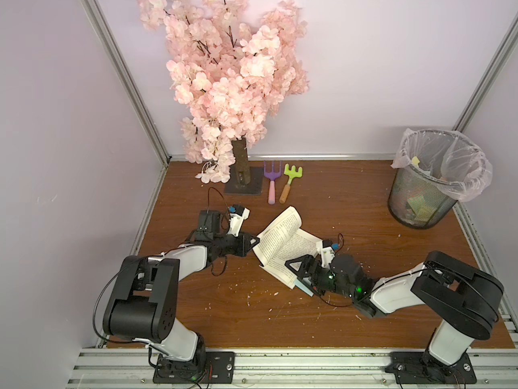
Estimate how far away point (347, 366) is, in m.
0.76
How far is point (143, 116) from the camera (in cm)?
107.9
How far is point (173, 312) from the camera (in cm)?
49.9
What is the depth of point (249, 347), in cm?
78.2
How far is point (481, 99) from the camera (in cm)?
100.7
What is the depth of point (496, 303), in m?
0.47
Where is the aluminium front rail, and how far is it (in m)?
(297, 369), 0.763 m
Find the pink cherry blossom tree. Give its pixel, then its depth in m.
(227, 75), 0.688 m
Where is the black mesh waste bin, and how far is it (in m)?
(417, 199), 0.940 m
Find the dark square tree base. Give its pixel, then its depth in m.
(254, 186), 1.146 m
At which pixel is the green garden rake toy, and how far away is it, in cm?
(291, 173), 117.6 cm
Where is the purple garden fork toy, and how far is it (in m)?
(272, 176), 1.169 m
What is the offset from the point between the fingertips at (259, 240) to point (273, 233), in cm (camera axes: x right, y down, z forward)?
4.7, -2.3, 0.2
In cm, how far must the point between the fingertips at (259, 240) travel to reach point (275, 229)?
6.4
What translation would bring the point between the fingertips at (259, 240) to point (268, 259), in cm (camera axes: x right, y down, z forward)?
3.2, 5.4, -2.3
